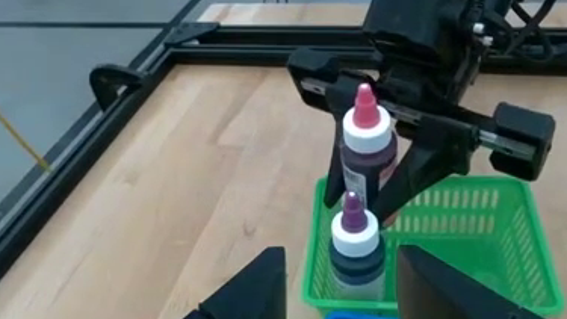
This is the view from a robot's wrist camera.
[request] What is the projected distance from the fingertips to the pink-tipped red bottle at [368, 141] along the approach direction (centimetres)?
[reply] 16.8 centimetres
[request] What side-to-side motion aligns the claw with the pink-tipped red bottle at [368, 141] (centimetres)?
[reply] Right 3.1 centimetres
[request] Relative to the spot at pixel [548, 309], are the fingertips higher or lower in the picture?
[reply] Higher
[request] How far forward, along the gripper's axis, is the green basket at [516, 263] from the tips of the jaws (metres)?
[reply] 0.197 metres
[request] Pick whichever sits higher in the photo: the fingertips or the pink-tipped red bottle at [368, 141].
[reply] The pink-tipped red bottle at [368, 141]
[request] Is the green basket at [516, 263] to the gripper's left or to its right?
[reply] Right
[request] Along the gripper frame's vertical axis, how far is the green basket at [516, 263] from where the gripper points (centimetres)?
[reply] Down 11.4 centimetres
